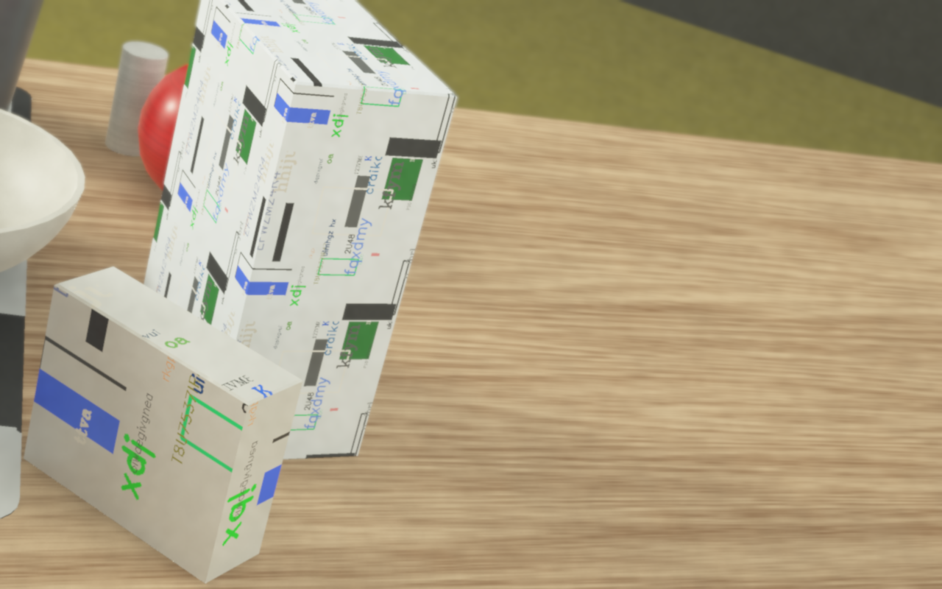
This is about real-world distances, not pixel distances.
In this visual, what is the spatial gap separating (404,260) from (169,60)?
2.24m

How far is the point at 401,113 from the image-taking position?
0.59 m

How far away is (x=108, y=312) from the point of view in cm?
56.0

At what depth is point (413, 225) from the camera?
0.61 metres

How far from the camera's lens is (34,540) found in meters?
0.56

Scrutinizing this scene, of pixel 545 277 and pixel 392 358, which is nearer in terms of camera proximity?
pixel 392 358

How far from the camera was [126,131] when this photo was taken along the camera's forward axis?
853mm

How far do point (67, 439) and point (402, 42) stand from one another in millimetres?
2664

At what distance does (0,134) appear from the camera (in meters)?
0.75

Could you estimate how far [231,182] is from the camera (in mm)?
610

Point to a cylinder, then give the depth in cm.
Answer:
(133, 93), 84.5 cm

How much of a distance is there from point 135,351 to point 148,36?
2.38 m

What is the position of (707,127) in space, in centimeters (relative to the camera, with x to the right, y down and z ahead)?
(45.8, -32.4, 322.7)

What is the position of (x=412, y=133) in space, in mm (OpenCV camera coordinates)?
(-21, -57, 594)

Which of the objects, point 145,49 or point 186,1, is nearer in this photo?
point 145,49

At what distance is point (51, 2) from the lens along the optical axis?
9.412 ft

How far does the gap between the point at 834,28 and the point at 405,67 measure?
336.2cm

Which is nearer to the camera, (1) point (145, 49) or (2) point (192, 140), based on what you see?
(2) point (192, 140)
